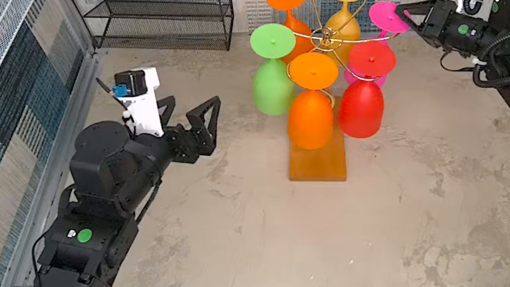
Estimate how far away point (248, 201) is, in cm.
94.2
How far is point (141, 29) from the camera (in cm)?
124.8
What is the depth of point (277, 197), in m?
0.946
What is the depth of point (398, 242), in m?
0.885
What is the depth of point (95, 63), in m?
1.215
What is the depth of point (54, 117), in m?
1.095
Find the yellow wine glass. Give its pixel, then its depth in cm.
(345, 32), 89.9 cm
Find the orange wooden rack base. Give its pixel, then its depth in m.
(328, 163), 0.970 m
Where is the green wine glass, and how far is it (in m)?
(272, 42), 0.752 m
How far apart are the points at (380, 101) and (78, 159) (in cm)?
50.2
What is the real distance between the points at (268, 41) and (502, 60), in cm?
35.6
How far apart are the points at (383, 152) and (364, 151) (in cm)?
4.3
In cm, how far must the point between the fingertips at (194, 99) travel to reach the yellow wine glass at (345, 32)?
34.6
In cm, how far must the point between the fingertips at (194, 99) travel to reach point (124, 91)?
14.1
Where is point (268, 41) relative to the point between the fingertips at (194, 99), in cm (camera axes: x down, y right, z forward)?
-9.4, 11.1, 5.4
